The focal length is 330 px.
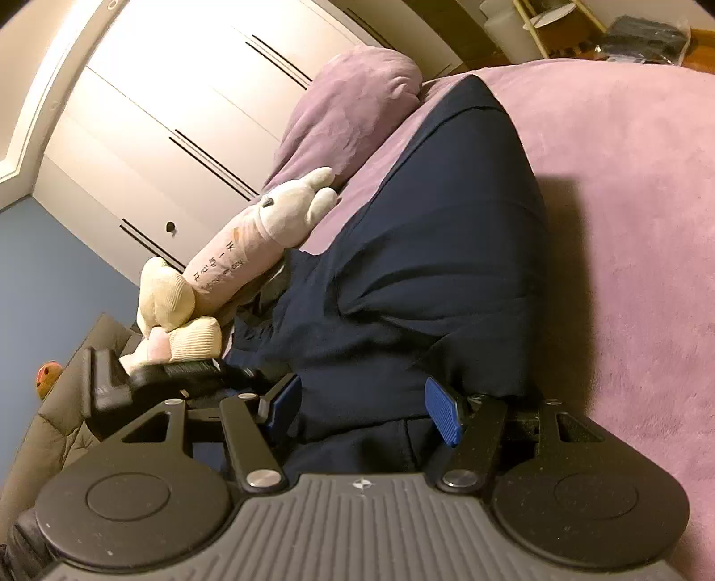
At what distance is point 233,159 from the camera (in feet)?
6.276

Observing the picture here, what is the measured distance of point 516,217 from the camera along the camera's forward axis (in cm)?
13.1

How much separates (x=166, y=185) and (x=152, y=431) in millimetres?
2416

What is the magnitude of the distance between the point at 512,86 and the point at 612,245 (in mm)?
353

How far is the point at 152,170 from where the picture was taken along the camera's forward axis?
1.842 m

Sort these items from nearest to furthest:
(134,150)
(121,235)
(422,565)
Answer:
1. (422,565)
2. (134,150)
3. (121,235)

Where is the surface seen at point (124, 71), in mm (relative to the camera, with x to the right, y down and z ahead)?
(-1627, -1580, 1405)

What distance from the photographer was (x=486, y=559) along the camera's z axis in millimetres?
36

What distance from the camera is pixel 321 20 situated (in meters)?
1.469

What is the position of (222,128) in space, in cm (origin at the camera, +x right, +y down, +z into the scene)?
(-89.9, -111.5, 179.0)

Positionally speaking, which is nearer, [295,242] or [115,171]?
[295,242]

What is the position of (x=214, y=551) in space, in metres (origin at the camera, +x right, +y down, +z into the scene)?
(-0.022, 0.037, 0.036)

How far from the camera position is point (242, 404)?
0.088 m

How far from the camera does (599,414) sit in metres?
0.109

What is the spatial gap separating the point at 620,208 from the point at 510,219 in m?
0.092

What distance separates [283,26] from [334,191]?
171.7cm

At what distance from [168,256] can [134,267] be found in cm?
36.6

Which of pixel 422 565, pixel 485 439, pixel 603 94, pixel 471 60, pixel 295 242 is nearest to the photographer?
pixel 422 565

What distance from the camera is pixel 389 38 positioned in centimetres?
270.8

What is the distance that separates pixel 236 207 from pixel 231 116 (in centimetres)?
62.2

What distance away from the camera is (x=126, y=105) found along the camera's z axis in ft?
5.078

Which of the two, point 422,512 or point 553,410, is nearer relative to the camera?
point 422,512

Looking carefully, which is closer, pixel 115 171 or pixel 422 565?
pixel 422 565
